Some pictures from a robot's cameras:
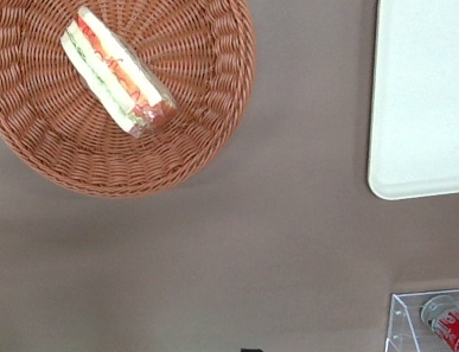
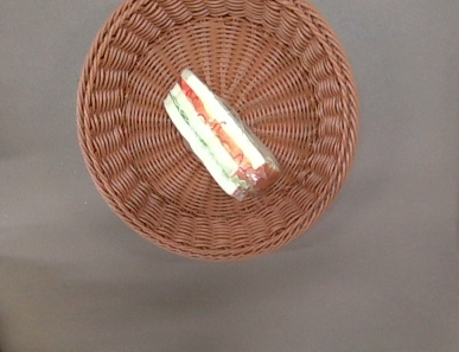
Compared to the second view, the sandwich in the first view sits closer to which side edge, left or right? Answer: Left
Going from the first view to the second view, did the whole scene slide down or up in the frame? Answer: Down
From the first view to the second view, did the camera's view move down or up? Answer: Up
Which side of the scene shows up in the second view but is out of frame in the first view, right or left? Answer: Left
